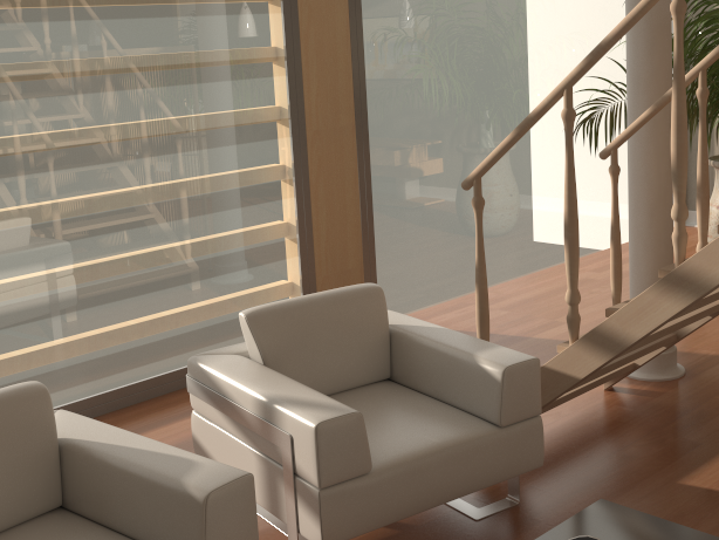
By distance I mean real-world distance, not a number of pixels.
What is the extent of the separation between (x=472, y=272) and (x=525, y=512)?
3057 mm

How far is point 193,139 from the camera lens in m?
5.00

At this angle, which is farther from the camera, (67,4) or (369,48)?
(369,48)

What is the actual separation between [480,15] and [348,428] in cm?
394

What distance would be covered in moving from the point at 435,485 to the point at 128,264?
7.06ft

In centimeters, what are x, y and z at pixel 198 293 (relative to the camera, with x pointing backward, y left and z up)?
(-514, 79, -11)

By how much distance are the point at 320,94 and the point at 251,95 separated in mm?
462

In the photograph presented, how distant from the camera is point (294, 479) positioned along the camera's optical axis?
3171 millimetres

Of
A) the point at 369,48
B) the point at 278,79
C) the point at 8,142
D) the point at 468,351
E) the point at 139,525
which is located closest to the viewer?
the point at 139,525

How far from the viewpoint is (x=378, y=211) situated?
595 cm

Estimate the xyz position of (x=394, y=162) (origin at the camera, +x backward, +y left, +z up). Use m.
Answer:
(-5.99, -0.20, 0.62)

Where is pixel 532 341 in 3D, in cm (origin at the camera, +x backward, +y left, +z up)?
(-555, -92, -38)

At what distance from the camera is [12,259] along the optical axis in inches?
175

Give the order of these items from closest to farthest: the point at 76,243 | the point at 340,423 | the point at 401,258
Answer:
the point at 340,423
the point at 76,243
the point at 401,258

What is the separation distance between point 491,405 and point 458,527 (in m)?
0.46

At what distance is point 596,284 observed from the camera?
6640mm

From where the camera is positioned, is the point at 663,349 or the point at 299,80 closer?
the point at 663,349

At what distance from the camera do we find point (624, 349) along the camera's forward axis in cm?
352

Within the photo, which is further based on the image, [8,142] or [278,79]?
[278,79]

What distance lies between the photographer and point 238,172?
521cm

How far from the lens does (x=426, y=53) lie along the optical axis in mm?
6065

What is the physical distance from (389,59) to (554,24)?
160 centimetres

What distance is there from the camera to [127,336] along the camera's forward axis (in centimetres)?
489
